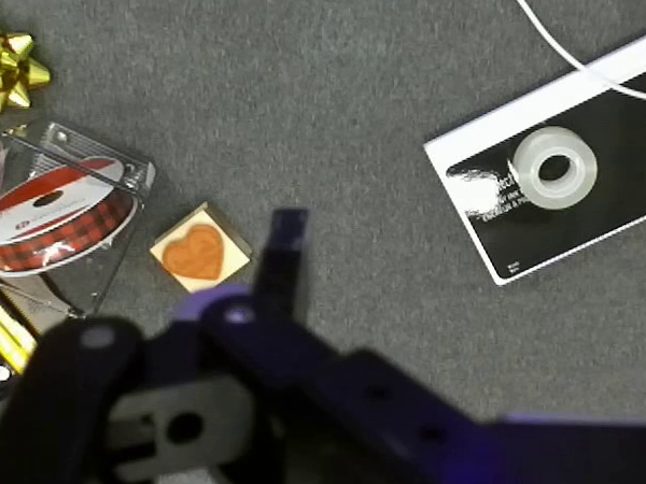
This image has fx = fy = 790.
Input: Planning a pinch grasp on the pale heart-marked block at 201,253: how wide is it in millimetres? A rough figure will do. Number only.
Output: 53
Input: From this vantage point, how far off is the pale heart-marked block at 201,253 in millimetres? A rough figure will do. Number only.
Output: 556
